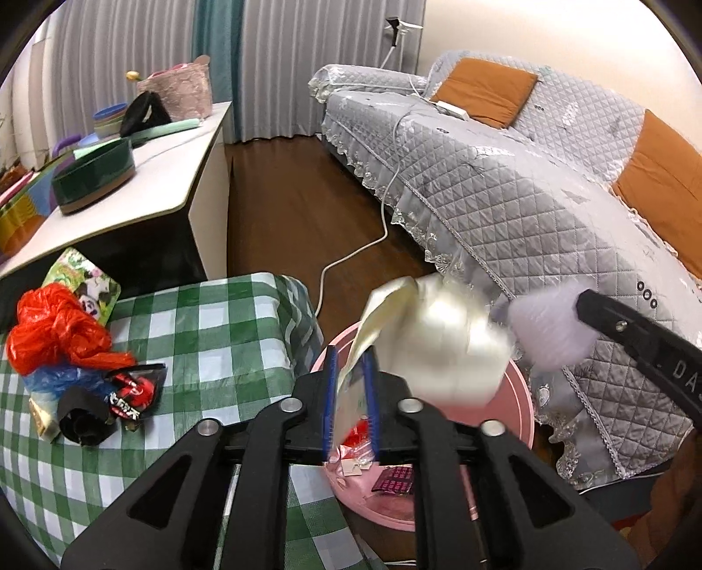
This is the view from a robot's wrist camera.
Q1. From the camera, how far is pixel (511, 187)?
A) 112mm B) 58mm C) 426mm D) 219mm
A1. C)

Q2. camera to pixel (259, 165) distance pls
A) 5196mm B) 10027mm C) 1395mm D) 2693mm
A2. C)

Q3. What's the depth of pixel (510, 204) in this frame?
A) 248mm B) 439mm
A3. B)

Q4. Find the distance between pixel (321, 202) and the camera.
A) 2096mm B) 1101mm C) 578mm D) 3990mm
A4. B)

Q5. Pixel (363, 283) is it farther from camera than pixel (463, 222)?
A) No B) Yes
A5. B)

